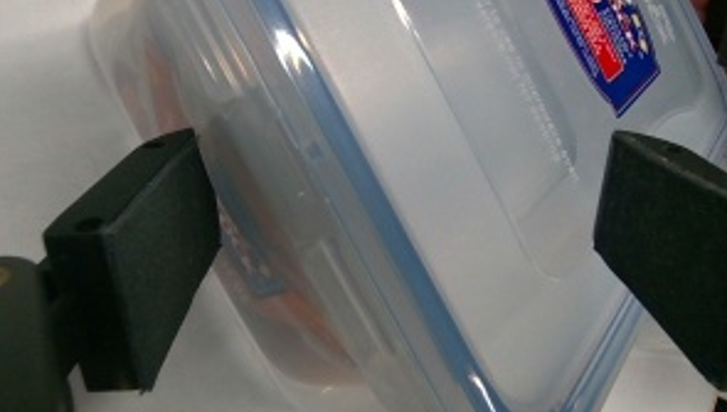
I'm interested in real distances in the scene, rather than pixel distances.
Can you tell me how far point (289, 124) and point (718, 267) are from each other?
0.06 meters

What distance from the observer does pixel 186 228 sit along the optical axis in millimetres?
84

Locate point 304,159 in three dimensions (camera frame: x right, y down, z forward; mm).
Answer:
(-9, -7, 79)

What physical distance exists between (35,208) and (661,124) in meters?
0.15

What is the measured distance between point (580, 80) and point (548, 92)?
0.048ft

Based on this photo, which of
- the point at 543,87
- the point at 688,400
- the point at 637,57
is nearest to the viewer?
the point at 543,87

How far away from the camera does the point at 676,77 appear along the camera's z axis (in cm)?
15.7

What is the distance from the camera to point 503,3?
0.11 m

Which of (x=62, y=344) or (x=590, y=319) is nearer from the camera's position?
(x=62, y=344)

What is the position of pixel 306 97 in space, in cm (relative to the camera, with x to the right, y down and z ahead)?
(-0.8, -1.6, 7.6)

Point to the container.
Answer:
(442, 127)

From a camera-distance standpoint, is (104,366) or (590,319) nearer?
(104,366)

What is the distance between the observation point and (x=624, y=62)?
13.7 centimetres

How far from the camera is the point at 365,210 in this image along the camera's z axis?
7.8 centimetres

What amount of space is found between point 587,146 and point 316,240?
6.8cm

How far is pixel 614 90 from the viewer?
0.13 meters

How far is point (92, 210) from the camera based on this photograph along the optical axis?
0.07 metres

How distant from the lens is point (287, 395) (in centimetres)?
13.2
